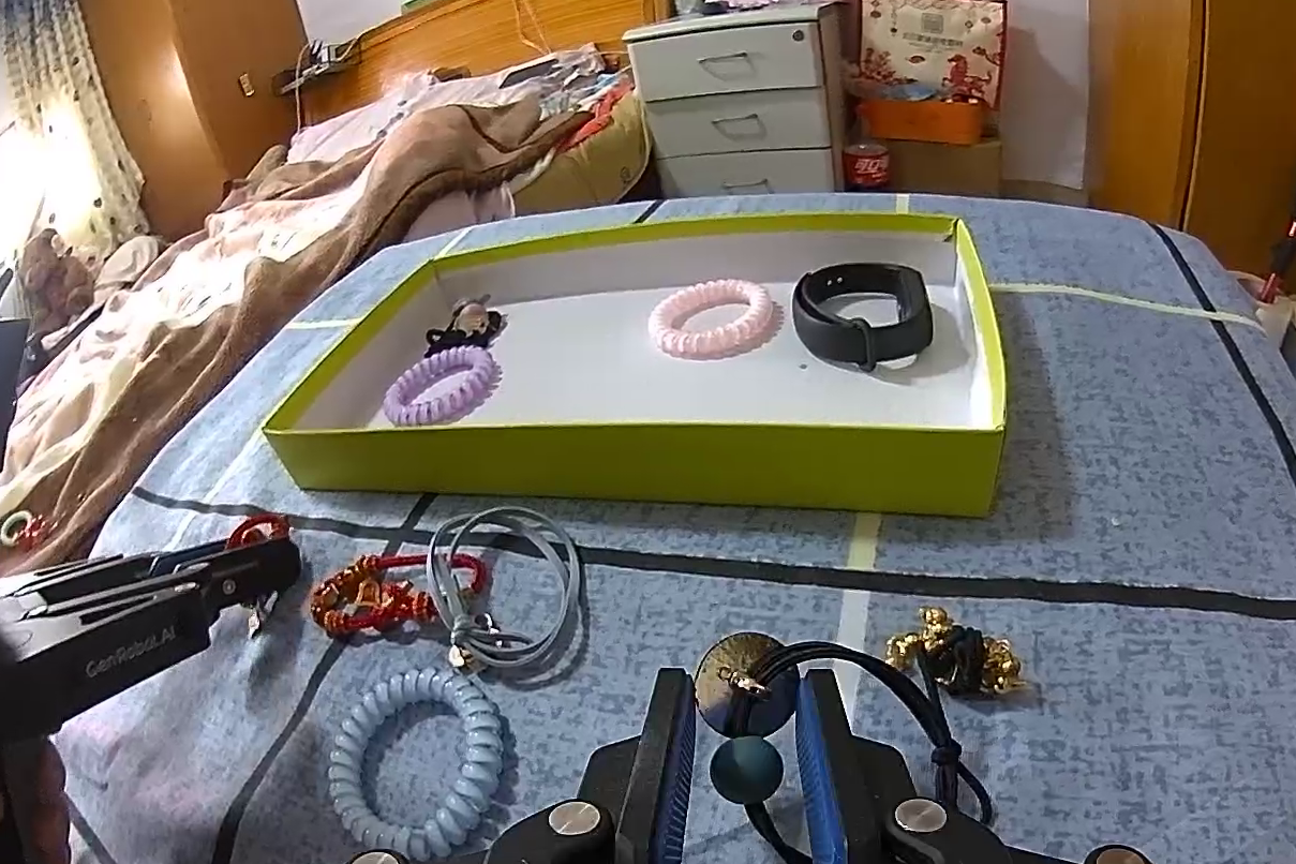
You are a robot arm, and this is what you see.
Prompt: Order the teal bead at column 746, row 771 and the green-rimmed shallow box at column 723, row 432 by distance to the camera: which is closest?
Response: teal bead

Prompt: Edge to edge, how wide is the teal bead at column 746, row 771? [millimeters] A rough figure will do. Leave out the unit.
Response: 14

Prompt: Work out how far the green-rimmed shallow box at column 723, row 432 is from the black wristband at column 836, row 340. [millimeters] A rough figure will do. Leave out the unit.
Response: 77

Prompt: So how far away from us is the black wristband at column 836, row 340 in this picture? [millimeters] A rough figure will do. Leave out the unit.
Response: 225

